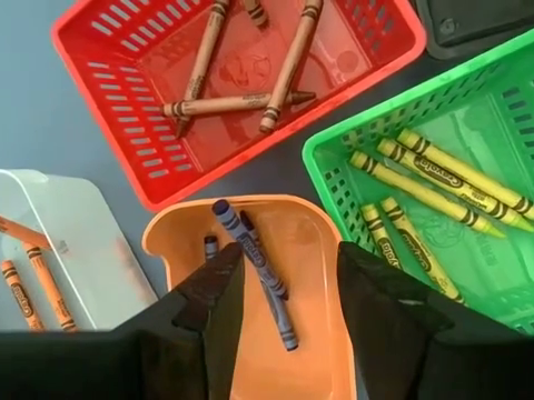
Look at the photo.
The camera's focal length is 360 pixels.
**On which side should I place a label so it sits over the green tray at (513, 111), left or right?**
right

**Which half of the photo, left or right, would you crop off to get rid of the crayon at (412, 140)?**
right

